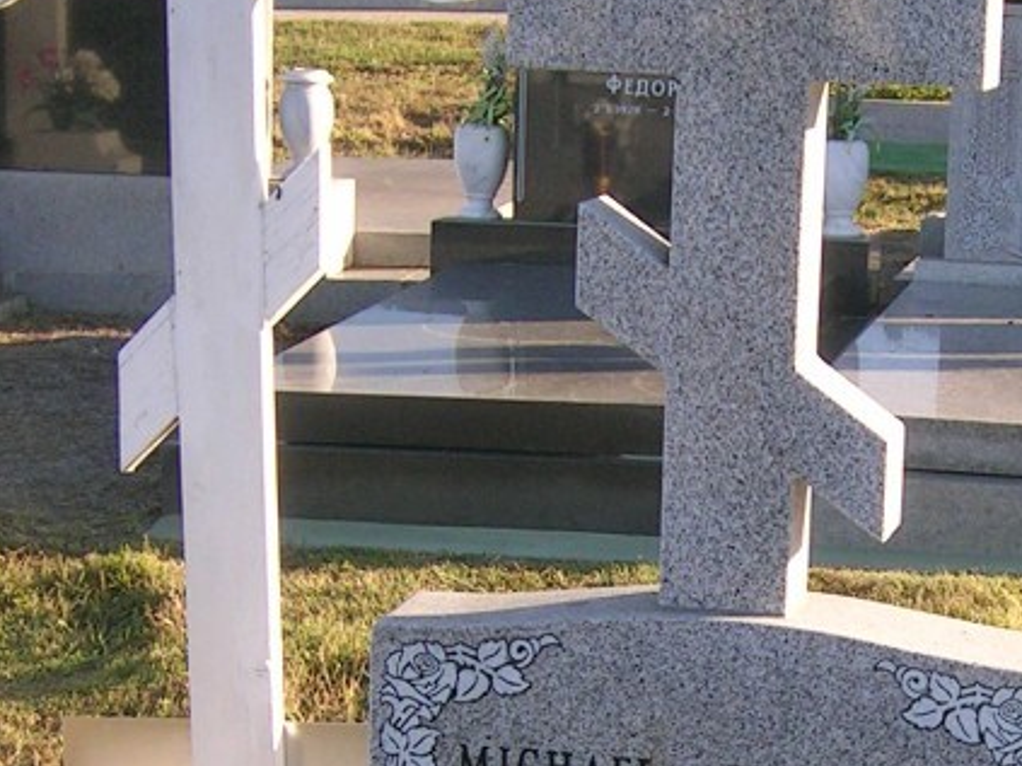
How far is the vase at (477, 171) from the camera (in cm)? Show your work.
Edge pixels: (481, 123), (481, 220)
True size ≈ 26.5 cm
Size in the image = 220 − 123 = 97 px
Focal length ≈ 3270 px
Distance = focal length × true size ÷ size in the image = 3270 × 26.5 ÷ 97 = 893.4 cm
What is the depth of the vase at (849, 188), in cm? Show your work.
Edge pixels: (848, 138), (843, 238)
True size ≈ 27.3 cm
Size in the image = √((848 − 843)² + (238 − 138)²) = 100 px
Distance = focal length × true size ÷ size in the image = 3270 × 27.3 ÷ 100 = 892.7 cm
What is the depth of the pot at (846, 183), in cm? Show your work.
Edge pixels: (848, 138), (844, 239)
True size ≈ 27.3 cm
Size in the image = √((848 − 844)² + (239 − 138)²) = 101 px
Distance = focal length × true size ÷ size in the image = 3270 × 27.3 ÷ 101 = 883.9 cm
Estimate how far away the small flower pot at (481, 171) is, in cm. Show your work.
Edge pixels: (480, 123), (480, 219)
True size ≈ 26.3 cm
Size in the image = 219 − 123 = 96 px
Distance = focal length × true size ÷ size in the image = 3270 × 26.3 ÷ 96 = 895.8 cm
